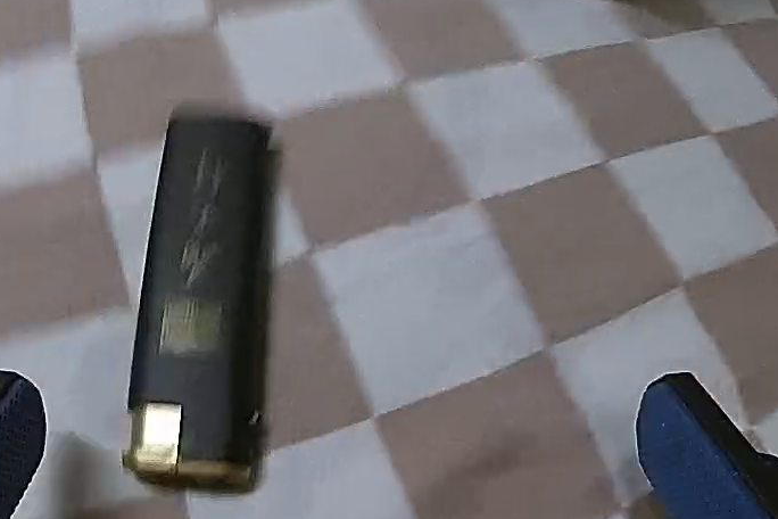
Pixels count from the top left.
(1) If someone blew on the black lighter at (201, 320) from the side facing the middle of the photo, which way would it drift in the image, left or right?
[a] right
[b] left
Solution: [b] left
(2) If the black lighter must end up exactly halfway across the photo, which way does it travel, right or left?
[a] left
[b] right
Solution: [b] right
